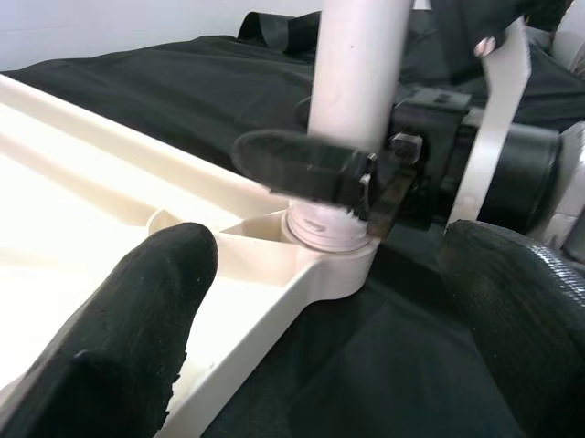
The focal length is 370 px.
distance from the point at (558,183) to the point at (356,240) (centimeters) ... 9.3
the point at (136,274) to the point at (285,252) dist (centimeters) ... 13.5
spatial distance the point at (509,400) to the point at (269,370) (centimeters) ... 12.9
